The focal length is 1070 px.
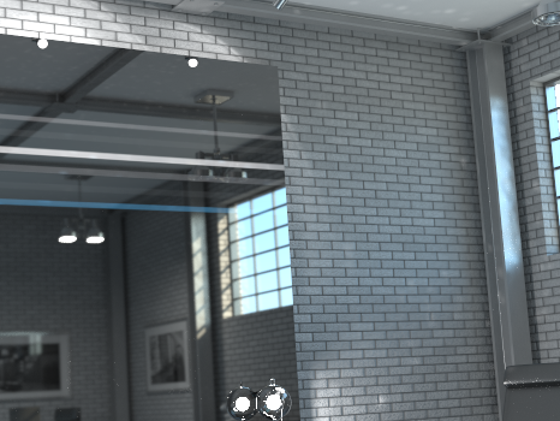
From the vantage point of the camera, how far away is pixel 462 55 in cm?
954

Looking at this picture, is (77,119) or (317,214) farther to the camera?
(317,214)

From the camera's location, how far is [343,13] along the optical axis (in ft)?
28.4

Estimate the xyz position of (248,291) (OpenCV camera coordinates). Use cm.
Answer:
(-24, 60, 781)

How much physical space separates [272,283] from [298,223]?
2.06 feet

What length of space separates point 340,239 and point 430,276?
93cm

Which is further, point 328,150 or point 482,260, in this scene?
point 482,260

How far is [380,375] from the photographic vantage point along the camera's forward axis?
27.8ft

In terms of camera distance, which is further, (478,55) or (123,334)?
(478,55)

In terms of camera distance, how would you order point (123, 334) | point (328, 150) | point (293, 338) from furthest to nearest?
point (328, 150)
point (293, 338)
point (123, 334)

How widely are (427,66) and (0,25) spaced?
3.76 m

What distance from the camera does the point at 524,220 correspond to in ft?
30.2

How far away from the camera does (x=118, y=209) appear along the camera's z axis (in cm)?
739

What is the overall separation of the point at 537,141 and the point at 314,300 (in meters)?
2.45

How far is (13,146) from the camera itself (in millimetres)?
7072

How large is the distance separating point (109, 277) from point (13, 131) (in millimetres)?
1174

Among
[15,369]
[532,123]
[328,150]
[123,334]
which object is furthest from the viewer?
[532,123]

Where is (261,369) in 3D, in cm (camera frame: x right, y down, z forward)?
(-14, 116, 775)

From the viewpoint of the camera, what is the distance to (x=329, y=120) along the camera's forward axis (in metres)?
8.66

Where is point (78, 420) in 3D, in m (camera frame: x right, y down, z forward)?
(-1.33, 1.39, 6.97)

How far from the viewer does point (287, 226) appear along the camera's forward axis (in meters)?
8.09

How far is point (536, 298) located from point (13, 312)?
175 inches

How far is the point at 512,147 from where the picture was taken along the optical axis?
9.36m
